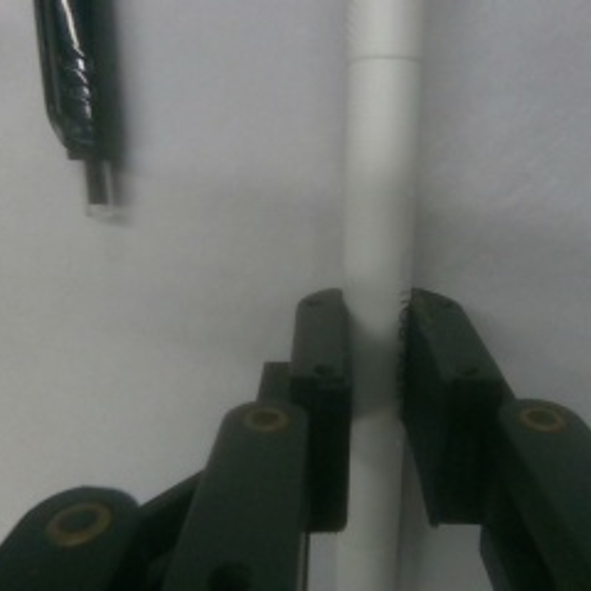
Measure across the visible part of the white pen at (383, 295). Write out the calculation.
Physical size ≈ 1.1 cm
Edges: (343, 294), (407, 296)
Size in pixels = √((407 - 343)² + (296 - 294)²) = 64 px
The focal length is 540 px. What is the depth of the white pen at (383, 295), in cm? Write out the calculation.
Distance from the camera = focal length × physical size / size in pixels = 540 × 1.1 / 64 = 9.3 cm
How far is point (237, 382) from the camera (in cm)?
12.2
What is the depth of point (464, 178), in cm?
10.5
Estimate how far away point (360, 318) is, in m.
0.090
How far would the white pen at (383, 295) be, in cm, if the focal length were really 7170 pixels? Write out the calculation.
Distance from the camera = focal length × physical size / size in pixels = 7170 × 1.1 / 64 = 123.2 cm
